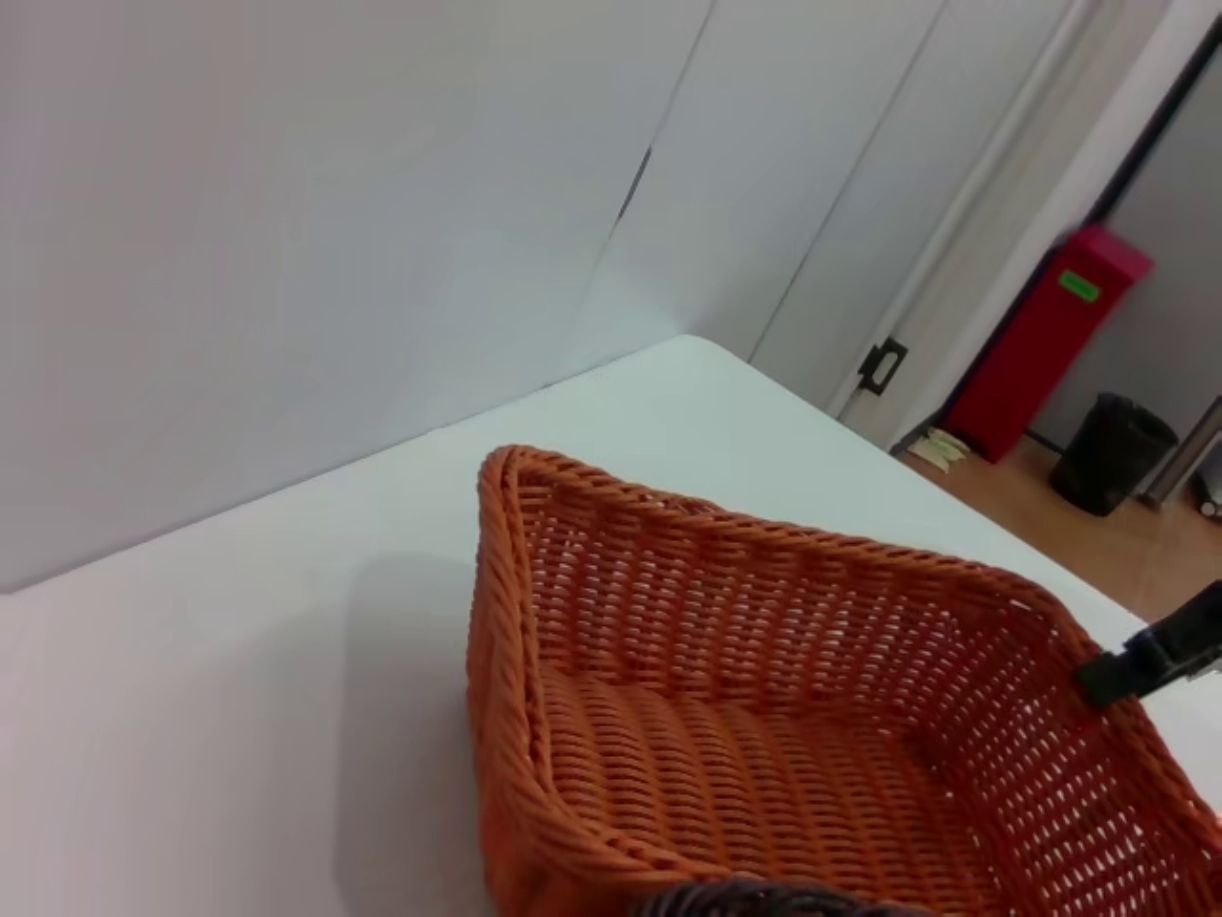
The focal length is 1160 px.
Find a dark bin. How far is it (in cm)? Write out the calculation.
Pixel: (1121, 440)
Edge pixels: (1082, 507), (1144, 408)
Span in the image = √((1144 − 1082)² + (507 − 408)²) = 117 px
Physical span ≈ 31.3 cm
Depth = focal length × physical span / span in the image = 1160 × 31.3 / 117 = 310.3 cm
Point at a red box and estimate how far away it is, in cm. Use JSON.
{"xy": [1096, 266], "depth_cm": 293.1}
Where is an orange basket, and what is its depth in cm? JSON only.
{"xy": [715, 692], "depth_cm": 52.8}
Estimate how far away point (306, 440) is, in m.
0.546
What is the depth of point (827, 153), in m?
0.985
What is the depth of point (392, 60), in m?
0.438
